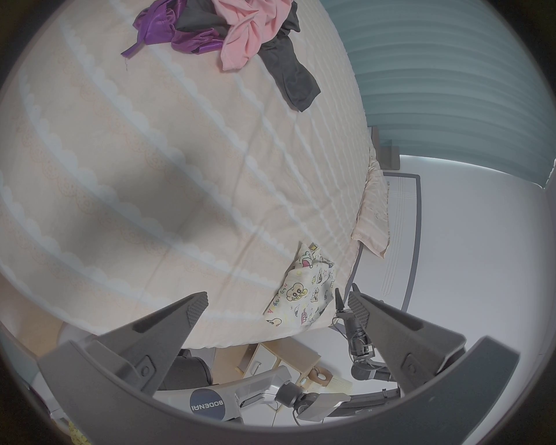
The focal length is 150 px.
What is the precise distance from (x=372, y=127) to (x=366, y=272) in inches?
55.03

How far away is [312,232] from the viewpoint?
41.2 cm

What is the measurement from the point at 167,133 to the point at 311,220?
1.148ft

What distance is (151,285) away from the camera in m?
0.135

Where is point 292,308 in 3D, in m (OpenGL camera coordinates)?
(0.035, -0.185, -0.298)

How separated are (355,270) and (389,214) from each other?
0.551m

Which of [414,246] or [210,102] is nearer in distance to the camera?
[210,102]

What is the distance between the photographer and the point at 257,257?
264 millimetres

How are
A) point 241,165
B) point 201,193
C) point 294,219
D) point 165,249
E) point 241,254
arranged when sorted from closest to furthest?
point 165,249, point 201,193, point 241,165, point 241,254, point 294,219

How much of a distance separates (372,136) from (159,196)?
1750 millimetres

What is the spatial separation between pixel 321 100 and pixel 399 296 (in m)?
1.158

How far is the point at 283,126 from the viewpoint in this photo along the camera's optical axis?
0.257 m

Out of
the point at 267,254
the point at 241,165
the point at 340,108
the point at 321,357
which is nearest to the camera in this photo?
the point at 241,165

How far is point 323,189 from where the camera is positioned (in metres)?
0.417

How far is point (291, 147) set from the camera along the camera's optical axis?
28.4cm

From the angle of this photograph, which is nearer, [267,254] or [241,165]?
[241,165]

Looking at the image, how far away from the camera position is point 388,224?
1014 millimetres

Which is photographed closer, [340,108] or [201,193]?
[201,193]

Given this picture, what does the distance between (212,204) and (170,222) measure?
0.056 metres

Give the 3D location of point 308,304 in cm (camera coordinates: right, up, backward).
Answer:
(8.2, -21.5, -35.9)

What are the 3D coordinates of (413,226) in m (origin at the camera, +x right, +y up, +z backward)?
(1.068, -0.029, -0.915)

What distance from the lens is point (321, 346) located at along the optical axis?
92.8cm

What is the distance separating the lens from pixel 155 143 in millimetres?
119
